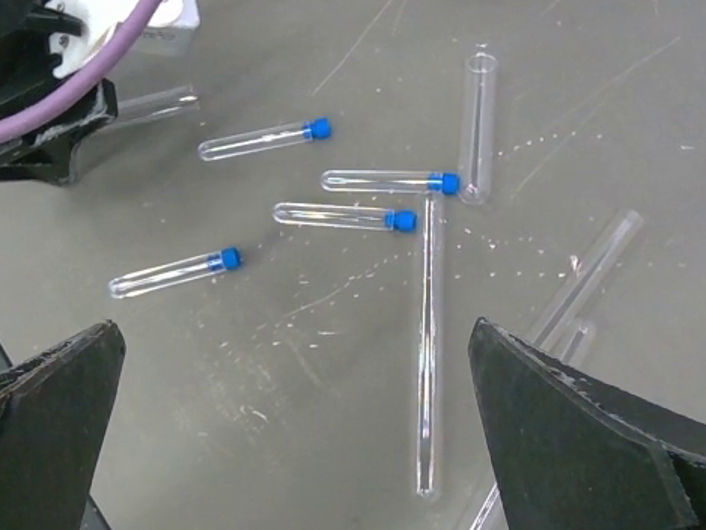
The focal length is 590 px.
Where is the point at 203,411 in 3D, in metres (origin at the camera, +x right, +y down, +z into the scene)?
(-0.089, 0.087, 0.346)

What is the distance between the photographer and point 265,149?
0.391 m

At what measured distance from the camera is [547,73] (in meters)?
0.400

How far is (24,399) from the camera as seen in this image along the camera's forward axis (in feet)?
0.312

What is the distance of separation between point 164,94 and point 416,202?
19.2 centimetres

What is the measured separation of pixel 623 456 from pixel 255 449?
0.286 meters

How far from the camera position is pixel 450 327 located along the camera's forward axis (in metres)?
0.356

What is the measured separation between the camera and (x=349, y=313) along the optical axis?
1.180ft

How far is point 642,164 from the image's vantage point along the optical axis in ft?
1.246

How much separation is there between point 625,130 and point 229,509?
1.103 ft

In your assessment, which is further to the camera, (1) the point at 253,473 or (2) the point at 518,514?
(1) the point at 253,473

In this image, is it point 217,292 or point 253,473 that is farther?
point 217,292

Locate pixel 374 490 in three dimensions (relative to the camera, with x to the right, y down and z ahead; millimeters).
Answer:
(11, 126, 333)

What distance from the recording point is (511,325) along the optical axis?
0.355 meters

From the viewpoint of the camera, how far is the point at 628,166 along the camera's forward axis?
38.0 cm

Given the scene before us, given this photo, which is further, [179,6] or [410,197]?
[410,197]

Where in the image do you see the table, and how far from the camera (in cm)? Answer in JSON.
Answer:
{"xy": [294, 481], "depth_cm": 33.5}

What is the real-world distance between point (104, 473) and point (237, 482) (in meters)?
0.080
